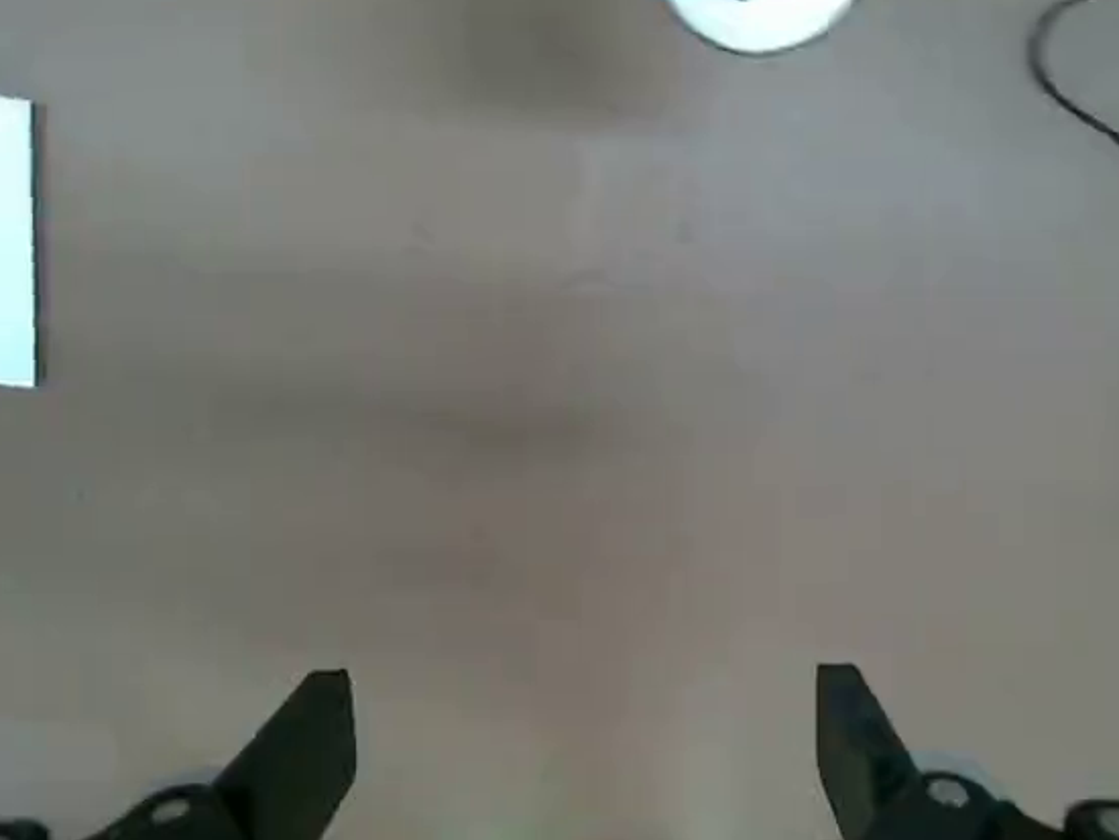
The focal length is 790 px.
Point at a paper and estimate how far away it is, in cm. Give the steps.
Position in the image: (9, 241)
Edge pixels: (12, 96), (12, 387)
Apparent size = 387 - 96 = 291 px
Physical size ≈ 21.7 cm
Depth = focal length * physical size / apparent size = 790 * 21.7 / 291 = 58.9 cm
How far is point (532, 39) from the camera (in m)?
0.538
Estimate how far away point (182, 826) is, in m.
0.092
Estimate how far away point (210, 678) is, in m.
0.659
